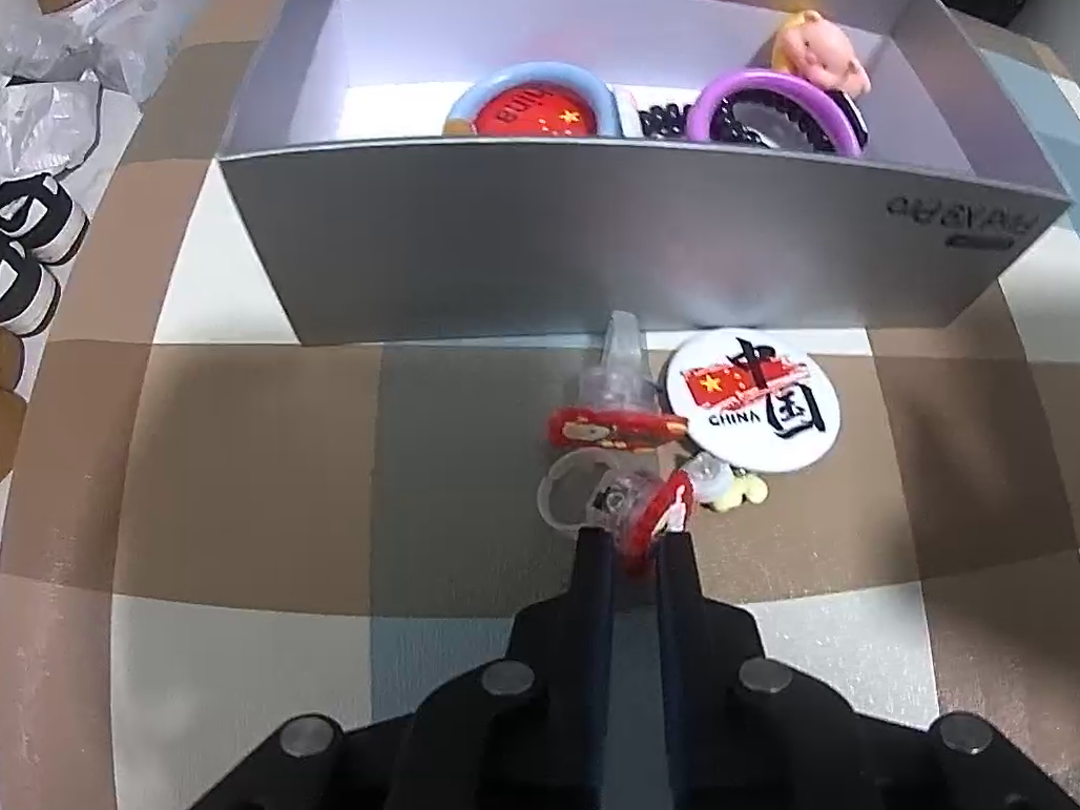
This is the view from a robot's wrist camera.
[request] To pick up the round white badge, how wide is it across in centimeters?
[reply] 4.2
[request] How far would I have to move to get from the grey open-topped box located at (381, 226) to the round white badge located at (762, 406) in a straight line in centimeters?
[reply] 8.9
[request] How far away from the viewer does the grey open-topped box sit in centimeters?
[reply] 10.7
